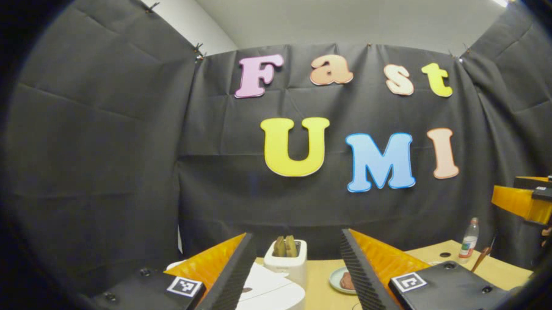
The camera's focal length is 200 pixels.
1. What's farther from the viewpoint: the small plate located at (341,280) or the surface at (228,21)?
The surface at (228,21) is deeper.
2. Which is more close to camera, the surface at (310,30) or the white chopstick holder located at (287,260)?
Looks like the white chopstick holder located at (287,260).
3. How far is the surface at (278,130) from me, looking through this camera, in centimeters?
That's 103.1 cm.
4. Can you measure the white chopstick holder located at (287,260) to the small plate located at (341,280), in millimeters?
~263 mm
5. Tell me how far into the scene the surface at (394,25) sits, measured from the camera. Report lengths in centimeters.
I'd estimate 159.6 cm.
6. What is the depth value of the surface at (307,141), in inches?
That's 39.1 in.
